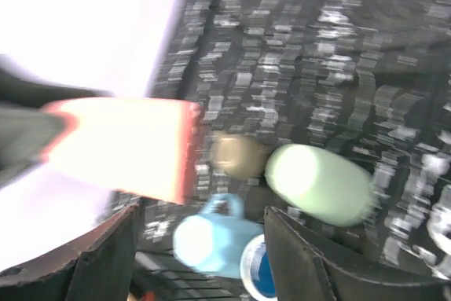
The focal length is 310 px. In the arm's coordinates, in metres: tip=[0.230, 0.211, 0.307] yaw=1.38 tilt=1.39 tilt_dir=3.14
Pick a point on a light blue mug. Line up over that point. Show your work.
Light blue mug: pixel (210, 240)
Where the gripper would land: (391, 267)
Gap right in the image ≈ -0.145 m
Gap up in the image ≈ 0.034 m
Image right, in the arm's axes = (cos(yaw), sin(yaw)) = (cos(1.38), sin(1.38)) = (0.190, 0.982)
Image up, in the arm's axes = (-sin(yaw), cos(yaw)) = (-0.982, 0.190)
Move = gap right * image right + gap up * image up = -0.145 * (0.190, 0.982) + 0.034 * (-0.982, 0.190) = (-0.061, -0.136) m
Goal = tip + move = (0.230, 0.211) + (-0.061, -0.136) = (0.169, 0.075) m
Distance to move = sqrt((-0.061)^2 + (-0.136)^2) = 0.149 m
Already lined up (within 0.02 m)? 0.149 >= 0.02, so no
